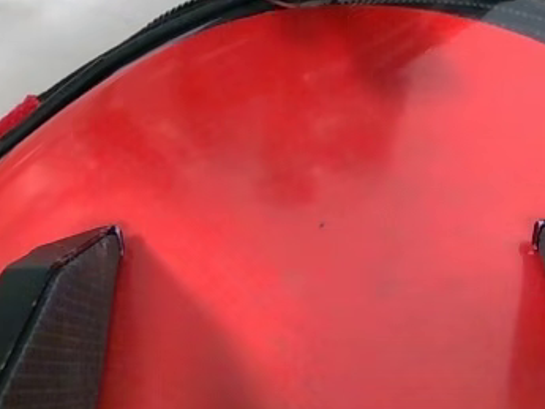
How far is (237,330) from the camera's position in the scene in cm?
9.8

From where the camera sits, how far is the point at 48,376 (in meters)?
0.071

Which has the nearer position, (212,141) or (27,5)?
(212,141)

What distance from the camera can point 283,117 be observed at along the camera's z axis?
117 millimetres

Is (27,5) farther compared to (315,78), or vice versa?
(27,5)

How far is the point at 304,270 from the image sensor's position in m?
0.103

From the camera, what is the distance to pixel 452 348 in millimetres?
97

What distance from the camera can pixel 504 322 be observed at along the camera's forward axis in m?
0.098

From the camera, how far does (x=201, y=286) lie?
0.334 feet

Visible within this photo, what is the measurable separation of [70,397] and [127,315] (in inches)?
0.96

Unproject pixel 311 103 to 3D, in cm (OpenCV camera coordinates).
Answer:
(0.7, -1.9, 11.8)

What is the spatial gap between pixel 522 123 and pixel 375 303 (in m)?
0.045

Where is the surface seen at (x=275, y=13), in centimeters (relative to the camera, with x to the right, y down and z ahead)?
(0.1, -3.9, 12.7)

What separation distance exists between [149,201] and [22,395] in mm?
49

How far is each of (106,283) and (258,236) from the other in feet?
0.085

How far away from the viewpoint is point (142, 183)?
0.110 metres

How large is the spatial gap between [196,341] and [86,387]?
0.019m

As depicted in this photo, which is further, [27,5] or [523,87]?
[27,5]

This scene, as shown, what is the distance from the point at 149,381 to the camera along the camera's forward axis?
0.097m

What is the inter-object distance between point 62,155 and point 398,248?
0.203 ft

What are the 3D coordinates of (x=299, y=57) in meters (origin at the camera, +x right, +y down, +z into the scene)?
(0.005, -0.029, 0.122)
